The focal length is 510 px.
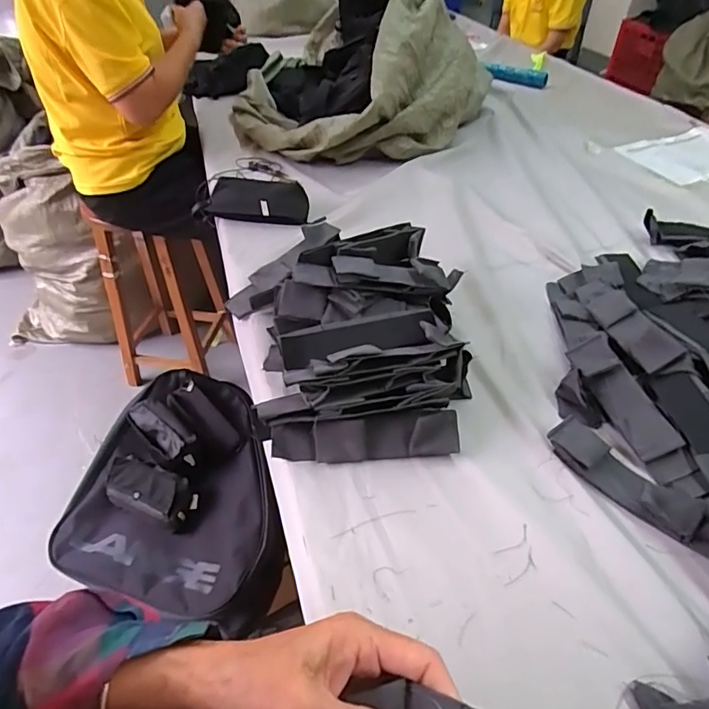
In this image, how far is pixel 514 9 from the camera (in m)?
2.33

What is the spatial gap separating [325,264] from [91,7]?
0.69 metres

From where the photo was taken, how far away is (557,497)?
19.68 inches

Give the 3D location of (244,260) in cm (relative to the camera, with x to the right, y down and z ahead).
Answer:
(-19.9, -17.1, 92.6)

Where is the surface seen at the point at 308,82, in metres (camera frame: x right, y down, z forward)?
(-0.108, -0.644, 1.205)

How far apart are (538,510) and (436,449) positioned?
112mm

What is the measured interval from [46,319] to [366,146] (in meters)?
1.34

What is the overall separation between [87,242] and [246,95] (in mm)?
639

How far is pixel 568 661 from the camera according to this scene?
1.317 feet

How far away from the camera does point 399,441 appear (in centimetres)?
53.4

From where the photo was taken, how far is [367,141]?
1.05 meters

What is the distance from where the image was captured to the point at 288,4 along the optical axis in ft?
6.36

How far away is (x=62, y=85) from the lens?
3.313ft

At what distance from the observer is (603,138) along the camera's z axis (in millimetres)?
1334

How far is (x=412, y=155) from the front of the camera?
1.09 m

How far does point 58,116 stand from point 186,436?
2.351ft

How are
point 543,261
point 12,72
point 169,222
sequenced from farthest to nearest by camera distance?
point 12,72 > point 169,222 > point 543,261

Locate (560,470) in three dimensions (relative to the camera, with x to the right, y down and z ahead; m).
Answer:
(0.209, 0.117, 0.517)

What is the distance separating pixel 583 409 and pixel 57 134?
1146 mm

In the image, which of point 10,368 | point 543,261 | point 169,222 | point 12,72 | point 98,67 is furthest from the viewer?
point 12,72

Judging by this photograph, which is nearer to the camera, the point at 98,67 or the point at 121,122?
the point at 98,67

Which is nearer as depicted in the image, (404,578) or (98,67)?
(404,578)
